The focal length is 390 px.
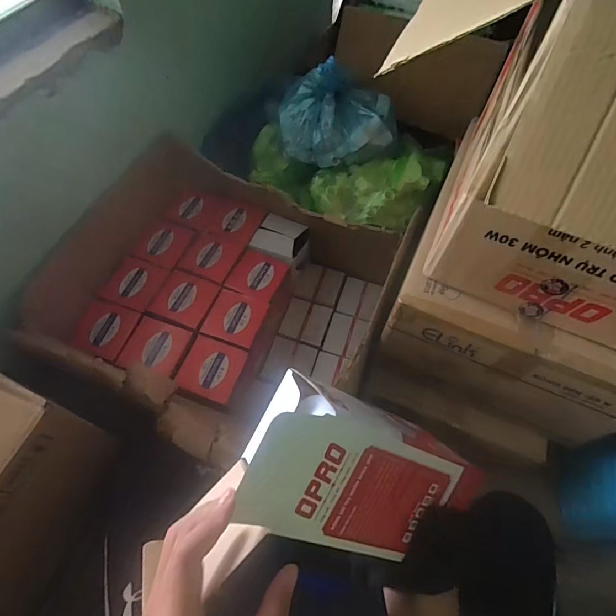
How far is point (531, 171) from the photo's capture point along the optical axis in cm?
29.7

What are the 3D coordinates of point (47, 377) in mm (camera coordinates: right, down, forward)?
(-493, 131, 742)

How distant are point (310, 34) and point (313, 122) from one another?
0.397 metres

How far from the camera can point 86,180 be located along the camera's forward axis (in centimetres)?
79.5

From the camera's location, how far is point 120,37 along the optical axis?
74.3cm

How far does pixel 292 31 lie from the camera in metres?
1.031

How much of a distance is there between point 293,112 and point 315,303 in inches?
18.56

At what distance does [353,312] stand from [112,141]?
694 millimetres

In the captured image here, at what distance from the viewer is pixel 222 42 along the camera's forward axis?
0.937 m

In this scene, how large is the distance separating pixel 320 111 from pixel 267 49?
346 mm

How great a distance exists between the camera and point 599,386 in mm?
539

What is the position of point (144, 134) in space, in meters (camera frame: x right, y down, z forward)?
(-0.373, -0.395, 0.894)

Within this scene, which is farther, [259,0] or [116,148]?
[259,0]

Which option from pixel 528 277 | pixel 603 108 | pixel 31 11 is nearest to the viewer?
pixel 603 108

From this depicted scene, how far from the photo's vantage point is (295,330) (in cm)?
102.8

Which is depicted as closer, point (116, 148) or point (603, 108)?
point (603, 108)

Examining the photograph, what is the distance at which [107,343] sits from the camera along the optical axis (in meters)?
0.823

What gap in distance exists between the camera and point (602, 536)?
723mm

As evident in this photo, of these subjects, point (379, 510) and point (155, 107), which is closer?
point (379, 510)

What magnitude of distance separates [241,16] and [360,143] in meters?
0.454

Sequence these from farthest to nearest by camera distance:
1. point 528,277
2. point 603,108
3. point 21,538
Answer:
point 21,538 > point 528,277 > point 603,108

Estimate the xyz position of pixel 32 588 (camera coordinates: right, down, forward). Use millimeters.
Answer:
(-431, 439, 615)

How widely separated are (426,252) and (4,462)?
2.027 ft
